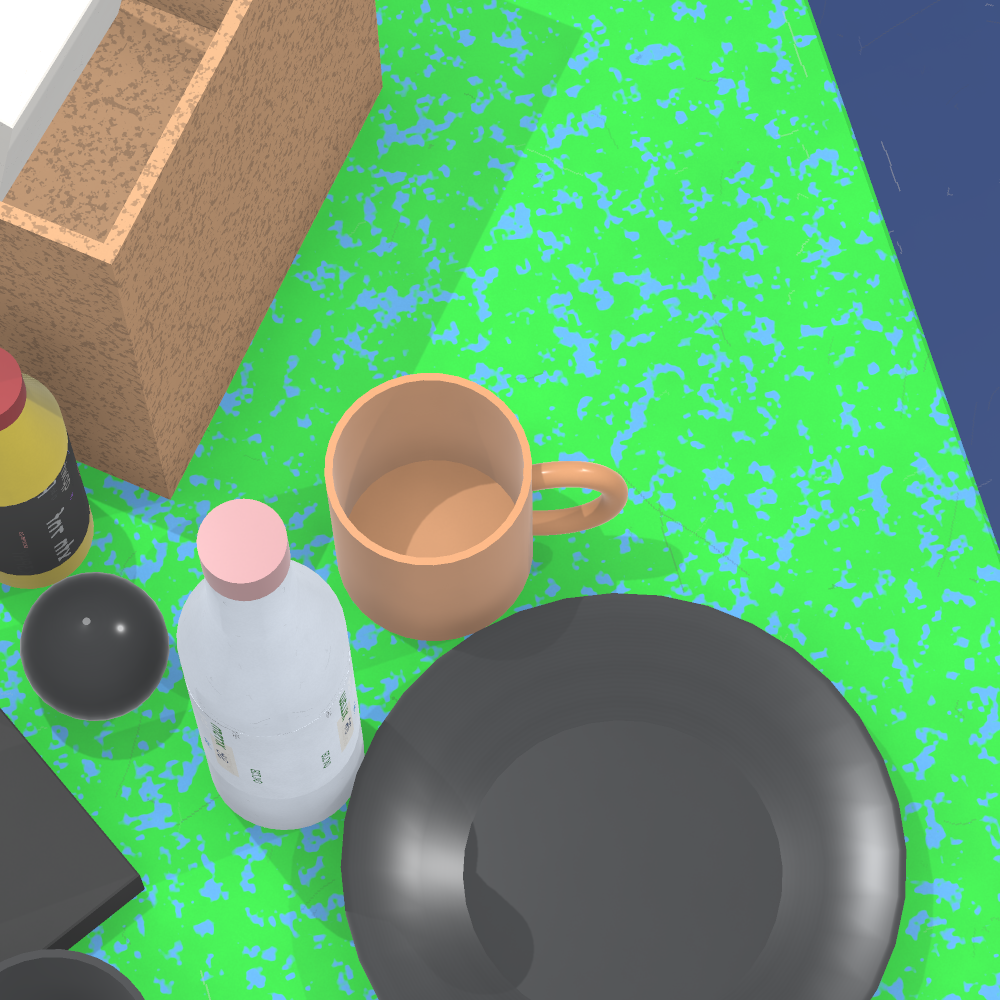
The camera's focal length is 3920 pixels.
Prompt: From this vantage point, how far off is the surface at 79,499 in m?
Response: It's about 1.50 m away.

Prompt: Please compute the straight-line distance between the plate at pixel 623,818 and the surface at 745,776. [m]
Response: Roughly 0.05 m in a straight line.

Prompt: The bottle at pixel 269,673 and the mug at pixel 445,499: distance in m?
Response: About 0.21 m, straight-line.

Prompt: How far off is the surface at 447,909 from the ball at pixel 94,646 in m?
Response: approx 0.17 m

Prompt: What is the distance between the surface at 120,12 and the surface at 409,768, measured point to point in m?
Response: Estimated: 0.36 m.

